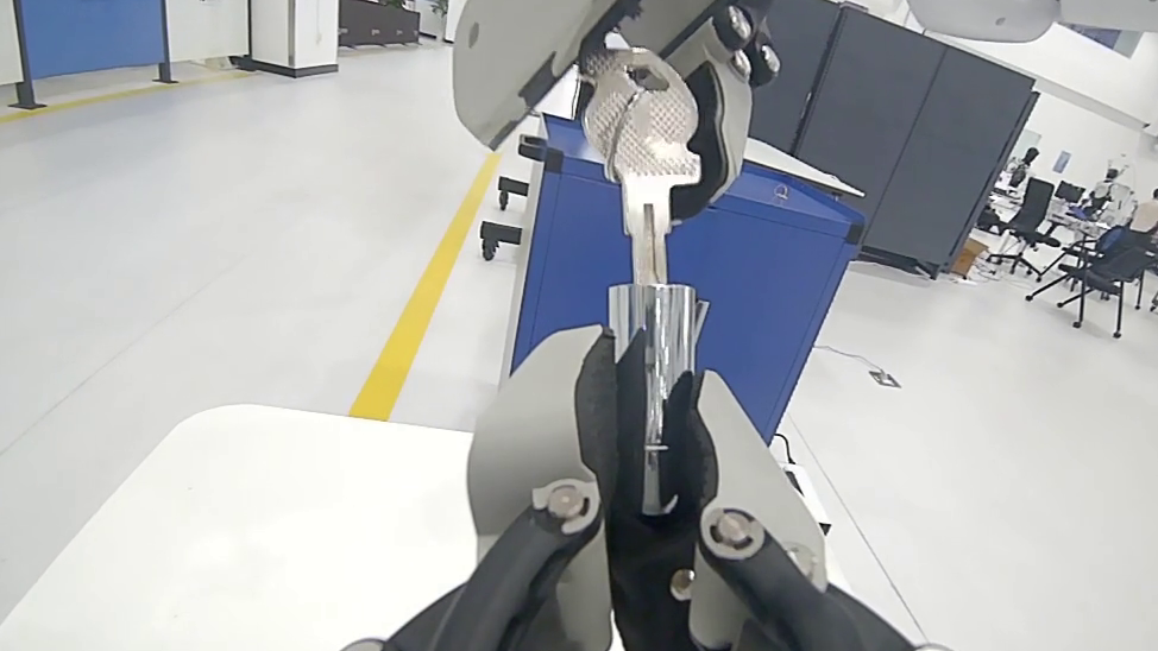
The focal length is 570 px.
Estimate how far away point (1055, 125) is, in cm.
623.7
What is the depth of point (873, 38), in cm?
348.9
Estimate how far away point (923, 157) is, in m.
3.898
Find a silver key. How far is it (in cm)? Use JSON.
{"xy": [640, 119], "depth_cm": 12.7}
